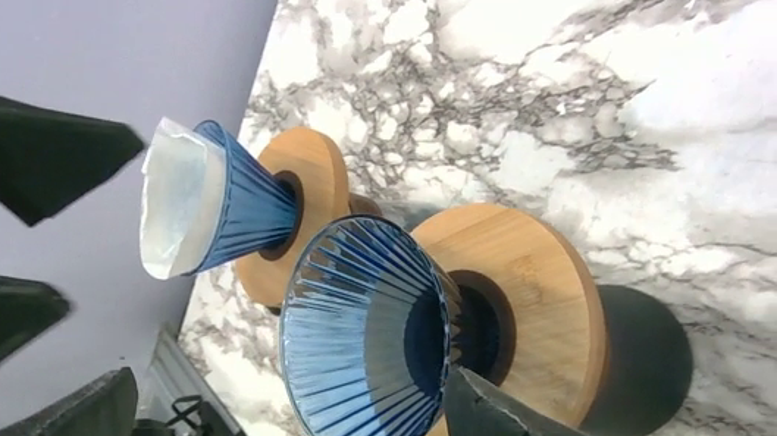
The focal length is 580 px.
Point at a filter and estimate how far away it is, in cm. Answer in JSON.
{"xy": [213, 207], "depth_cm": 31.1}
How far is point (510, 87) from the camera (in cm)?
42.0
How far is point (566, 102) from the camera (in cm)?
38.2
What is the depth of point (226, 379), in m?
0.712
